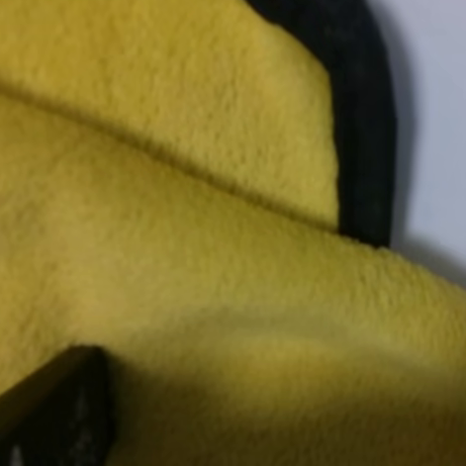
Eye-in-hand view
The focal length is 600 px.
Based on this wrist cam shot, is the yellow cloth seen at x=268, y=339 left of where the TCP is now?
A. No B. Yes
B
